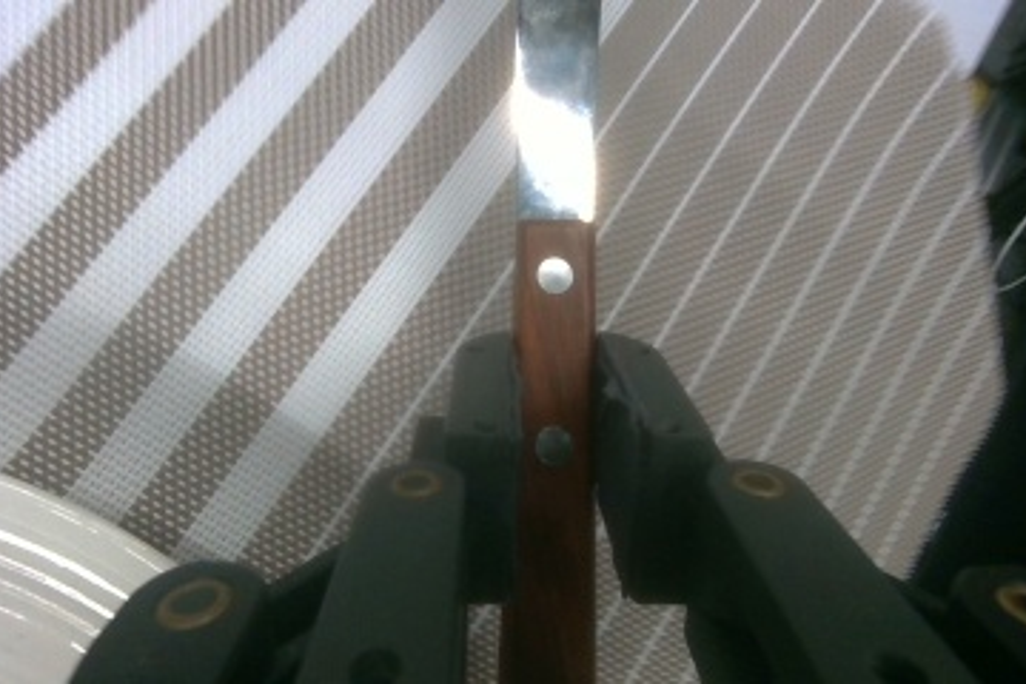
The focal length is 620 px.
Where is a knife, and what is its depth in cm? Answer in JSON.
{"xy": [545, 648], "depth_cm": 8.3}
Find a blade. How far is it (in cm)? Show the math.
Pixel: (554, 180)
Edges: (513, 109), (593, 111)
Apparent span = sqrt((593 - 513)^2 + (111 - 109)^2) = 80 px
Real span ≈ 1.2 cm
Depth = focal length * real span / apparent span = 620 * 1.2 / 80 = 9.3 cm
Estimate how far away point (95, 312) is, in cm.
12.6
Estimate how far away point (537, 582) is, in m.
0.085
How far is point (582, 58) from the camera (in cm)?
9.1
